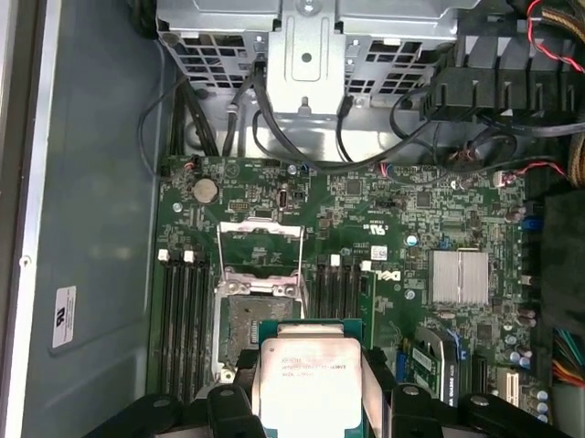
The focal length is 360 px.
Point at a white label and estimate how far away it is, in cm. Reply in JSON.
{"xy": [63, 316], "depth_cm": 18.9}
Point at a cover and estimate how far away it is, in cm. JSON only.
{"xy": [260, 225], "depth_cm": 29.3}
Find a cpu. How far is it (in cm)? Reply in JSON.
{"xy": [311, 374], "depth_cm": 15.2}
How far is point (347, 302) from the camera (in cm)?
29.1
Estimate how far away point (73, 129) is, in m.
0.187
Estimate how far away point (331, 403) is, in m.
0.153
